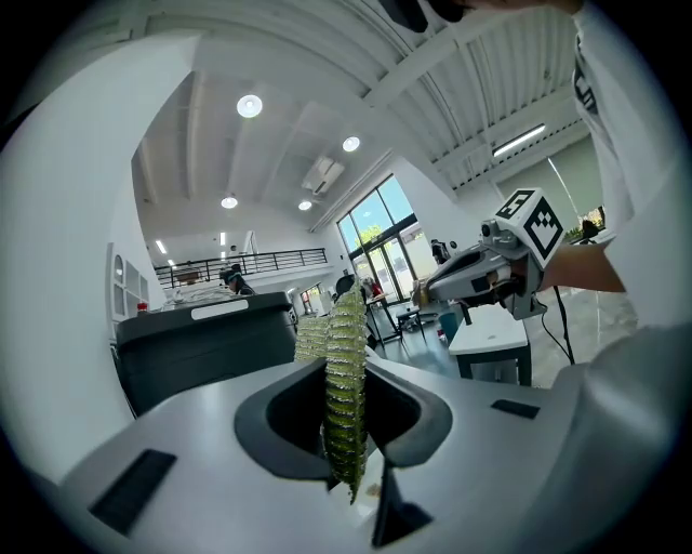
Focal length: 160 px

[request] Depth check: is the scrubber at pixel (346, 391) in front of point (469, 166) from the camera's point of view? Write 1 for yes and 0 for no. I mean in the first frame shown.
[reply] 1
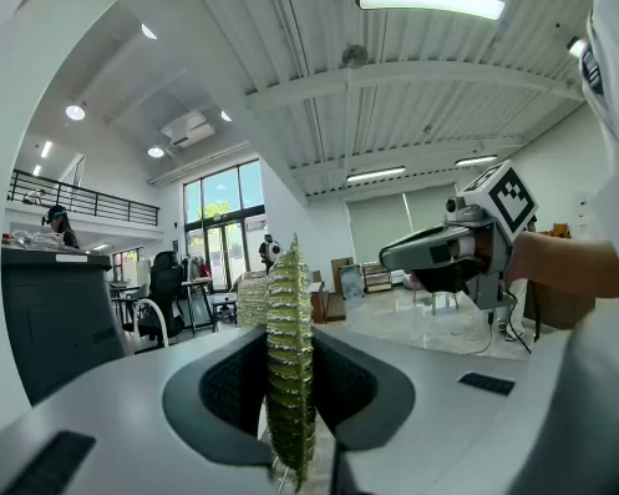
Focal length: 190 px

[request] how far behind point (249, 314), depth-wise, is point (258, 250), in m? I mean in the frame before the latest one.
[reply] 4.89 metres
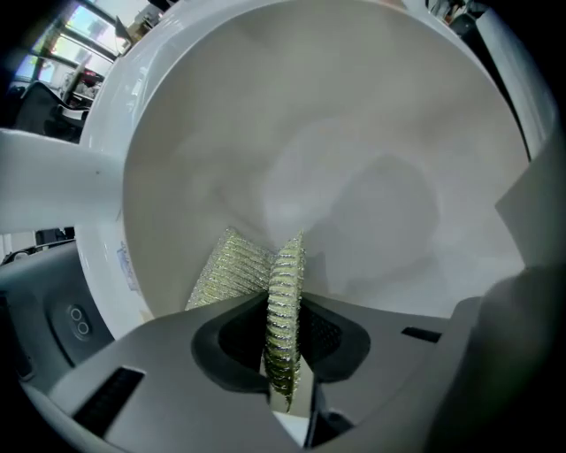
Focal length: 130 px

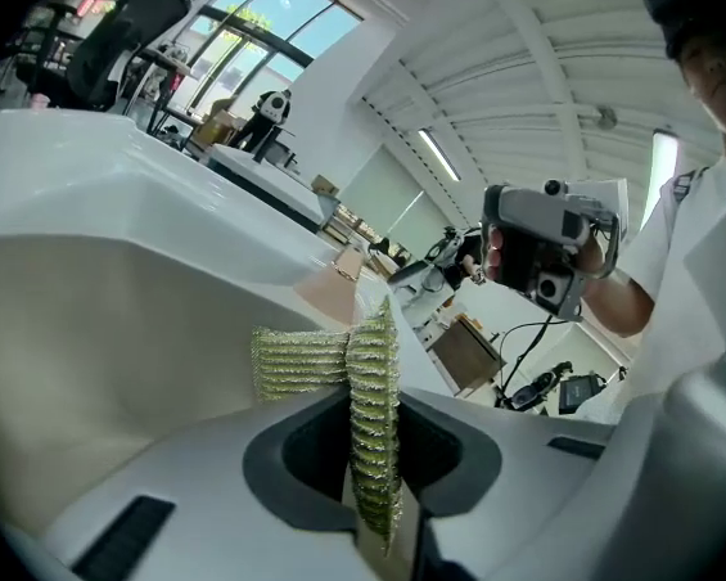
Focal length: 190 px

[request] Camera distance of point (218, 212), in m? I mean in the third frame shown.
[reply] 0.09 metres
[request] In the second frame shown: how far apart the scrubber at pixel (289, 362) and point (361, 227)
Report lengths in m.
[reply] 5.07 metres
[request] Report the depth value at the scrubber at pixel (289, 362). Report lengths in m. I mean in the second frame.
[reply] 0.09 metres
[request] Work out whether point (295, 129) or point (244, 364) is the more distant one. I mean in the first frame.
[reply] Point (295, 129)
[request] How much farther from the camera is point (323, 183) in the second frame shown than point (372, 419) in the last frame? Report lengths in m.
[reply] 4.25 metres
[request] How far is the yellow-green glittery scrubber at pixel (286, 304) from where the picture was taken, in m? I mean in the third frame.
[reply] 0.08 metres
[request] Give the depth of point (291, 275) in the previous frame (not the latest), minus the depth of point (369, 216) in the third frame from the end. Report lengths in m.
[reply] -4.84 metres
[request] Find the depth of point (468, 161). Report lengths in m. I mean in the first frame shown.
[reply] 2.27 metres
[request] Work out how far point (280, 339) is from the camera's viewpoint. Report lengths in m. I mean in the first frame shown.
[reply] 0.44 metres
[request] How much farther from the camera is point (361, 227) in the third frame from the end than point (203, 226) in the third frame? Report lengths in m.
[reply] 4.84 metres
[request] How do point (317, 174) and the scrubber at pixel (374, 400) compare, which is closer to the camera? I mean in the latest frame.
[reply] The scrubber at pixel (374, 400)
